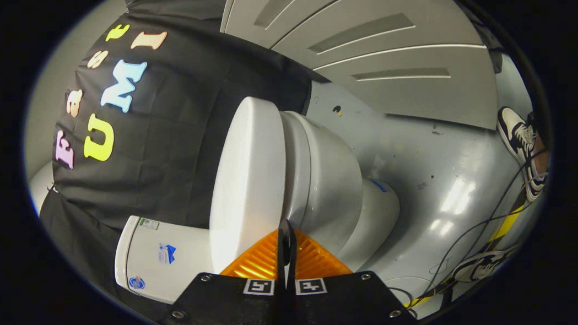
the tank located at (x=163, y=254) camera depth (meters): 0.293
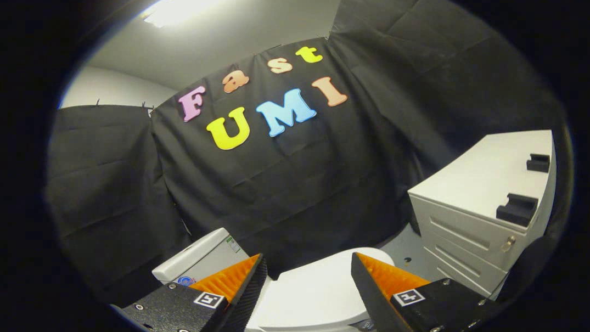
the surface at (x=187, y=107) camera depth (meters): 1.347
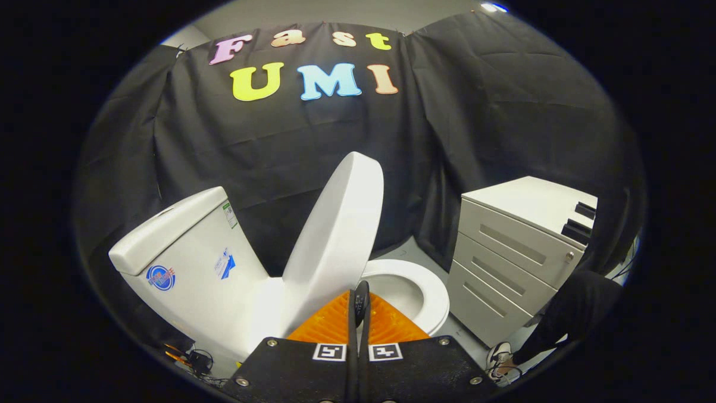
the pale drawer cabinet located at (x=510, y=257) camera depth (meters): 0.319
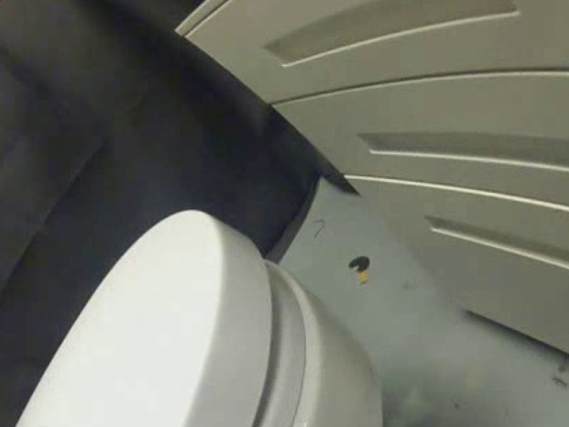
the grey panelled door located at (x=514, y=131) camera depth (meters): 0.229
